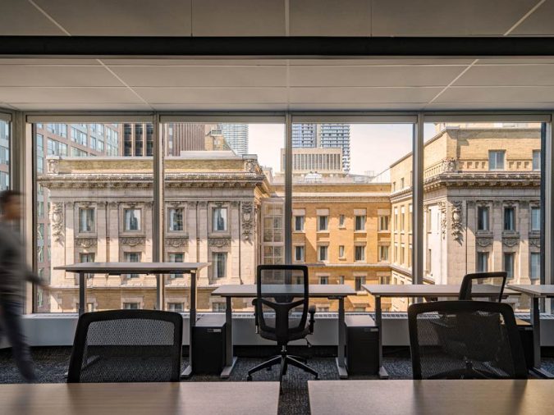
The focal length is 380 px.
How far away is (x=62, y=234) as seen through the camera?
14.6 feet

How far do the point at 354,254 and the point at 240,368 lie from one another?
1.76m

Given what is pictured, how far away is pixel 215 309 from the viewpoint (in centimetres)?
445

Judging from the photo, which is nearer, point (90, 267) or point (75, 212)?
point (90, 267)

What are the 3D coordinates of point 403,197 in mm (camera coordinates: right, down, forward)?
(1457, -118, 4314)

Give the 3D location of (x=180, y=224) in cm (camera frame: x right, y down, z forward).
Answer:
(-111, 20, 443)

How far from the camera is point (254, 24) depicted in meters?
2.33

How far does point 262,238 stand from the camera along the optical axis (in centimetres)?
442

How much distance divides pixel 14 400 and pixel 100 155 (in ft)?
11.7

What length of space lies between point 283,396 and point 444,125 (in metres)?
3.29

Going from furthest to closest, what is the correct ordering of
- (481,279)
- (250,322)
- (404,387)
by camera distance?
(250,322) > (481,279) > (404,387)

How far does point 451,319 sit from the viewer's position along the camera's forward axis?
1575mm

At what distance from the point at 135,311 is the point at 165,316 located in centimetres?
13

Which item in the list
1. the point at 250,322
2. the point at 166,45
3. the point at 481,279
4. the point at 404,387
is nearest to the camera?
the point at 404,387

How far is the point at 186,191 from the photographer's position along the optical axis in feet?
14.6

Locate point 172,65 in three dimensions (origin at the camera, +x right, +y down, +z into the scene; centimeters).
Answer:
(-79, -109, 291)

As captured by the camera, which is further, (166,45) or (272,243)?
(272,243)

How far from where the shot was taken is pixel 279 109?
4165 mm

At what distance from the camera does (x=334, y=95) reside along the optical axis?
3.62 meters

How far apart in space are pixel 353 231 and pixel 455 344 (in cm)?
285

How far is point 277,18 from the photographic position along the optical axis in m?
2.26

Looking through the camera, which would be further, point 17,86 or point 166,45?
point 17,86

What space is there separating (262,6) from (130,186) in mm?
2926
